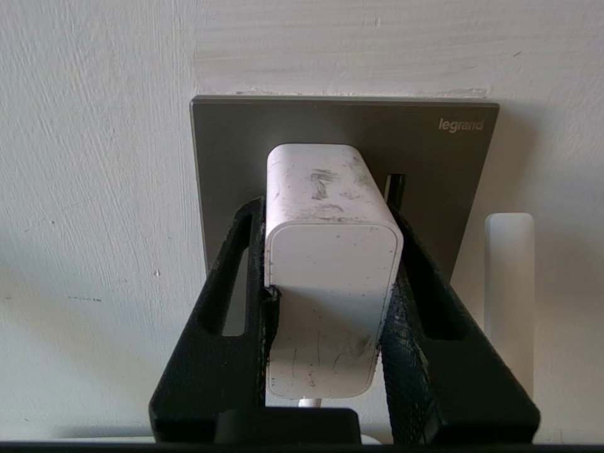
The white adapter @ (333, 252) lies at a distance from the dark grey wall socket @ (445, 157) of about 5.7 centimeters.
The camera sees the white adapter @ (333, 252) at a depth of 9.4 centimeters.
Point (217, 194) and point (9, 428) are 18.7 centimeters apart.
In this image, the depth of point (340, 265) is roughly 9.5 centimeters.
